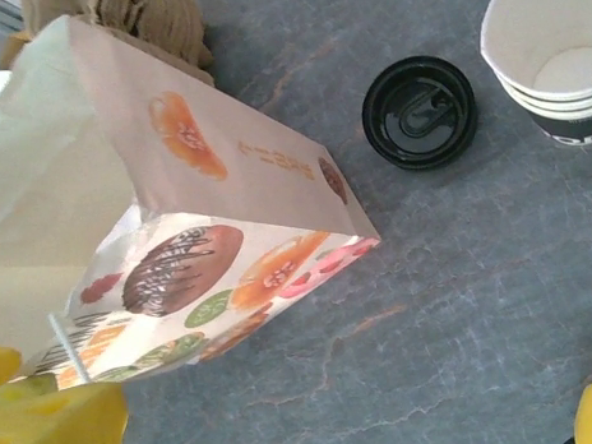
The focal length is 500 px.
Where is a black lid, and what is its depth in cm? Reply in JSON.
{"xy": [420, 121], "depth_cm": 40.9}
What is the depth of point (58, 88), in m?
0.237
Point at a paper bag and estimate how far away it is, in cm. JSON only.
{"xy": [245, 217], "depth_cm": 26.2}
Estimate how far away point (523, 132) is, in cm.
40.3
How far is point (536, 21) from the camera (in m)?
0.309
